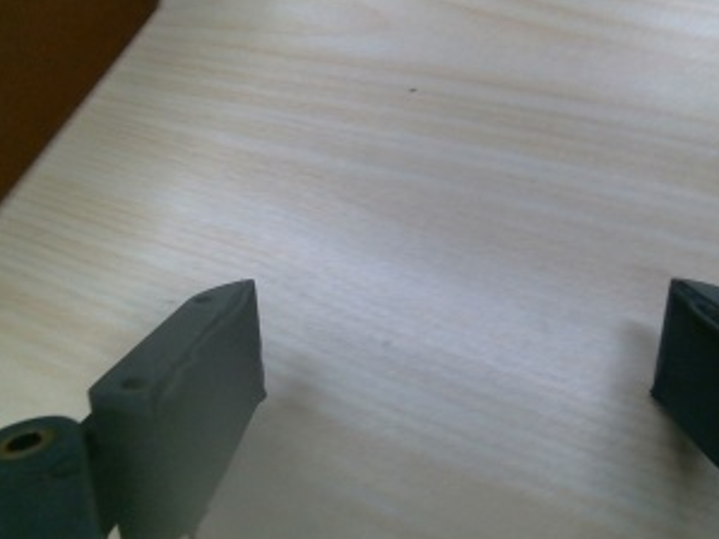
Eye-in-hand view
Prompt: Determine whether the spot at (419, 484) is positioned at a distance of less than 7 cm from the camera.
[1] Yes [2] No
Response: 2

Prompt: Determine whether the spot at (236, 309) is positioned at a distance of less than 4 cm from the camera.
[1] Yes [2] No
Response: 2

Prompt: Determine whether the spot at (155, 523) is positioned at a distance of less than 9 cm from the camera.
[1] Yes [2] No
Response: 1

